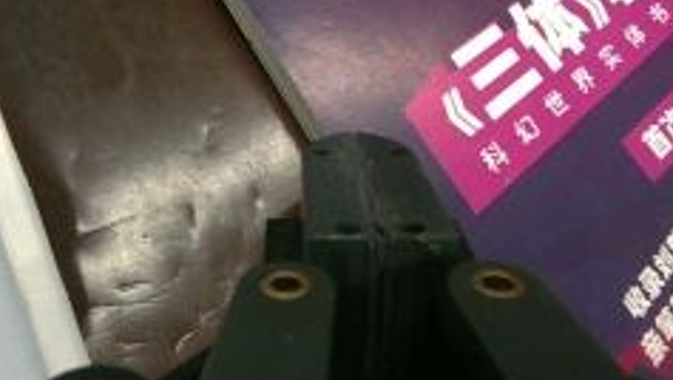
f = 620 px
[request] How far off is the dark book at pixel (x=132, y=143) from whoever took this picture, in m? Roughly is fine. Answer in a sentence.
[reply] Looking through the camera, the dark book at pixel (x=132, y=143) is about 0.11 meters away.
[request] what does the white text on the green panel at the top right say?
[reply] that panel is actually pink, and the big text on it includes 三体.
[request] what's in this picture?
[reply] a black gripper is in front of a dented, shiny brown surface and a dark purple printed cover with chinese text.
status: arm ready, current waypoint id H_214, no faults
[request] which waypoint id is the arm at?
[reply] it's H_214
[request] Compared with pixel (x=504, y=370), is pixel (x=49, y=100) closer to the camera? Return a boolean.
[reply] False
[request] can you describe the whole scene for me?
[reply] a closed black gripper reaches in from the bottom, with a dark purple cover with white chinese text and pink panels on the right. to the left is a shiny brown surface with dents and creases, and something pale runs along the left edge.
